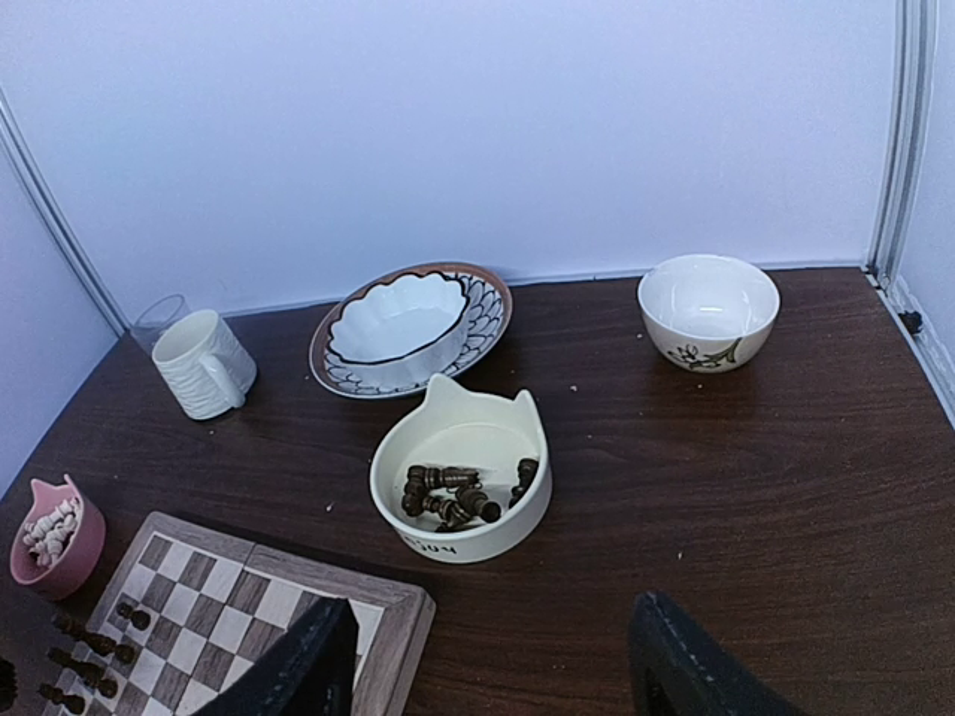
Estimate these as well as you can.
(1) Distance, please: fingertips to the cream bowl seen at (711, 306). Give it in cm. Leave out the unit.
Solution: 39.5
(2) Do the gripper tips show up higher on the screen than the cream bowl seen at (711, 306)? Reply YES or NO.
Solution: NO
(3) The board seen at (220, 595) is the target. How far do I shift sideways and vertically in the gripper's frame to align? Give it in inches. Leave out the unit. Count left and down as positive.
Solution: (7.7, 7.7)
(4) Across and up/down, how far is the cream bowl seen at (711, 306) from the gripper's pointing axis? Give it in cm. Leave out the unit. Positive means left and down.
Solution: (-19.8, 4.3)
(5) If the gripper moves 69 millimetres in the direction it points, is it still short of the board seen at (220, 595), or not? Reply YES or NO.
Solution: YES
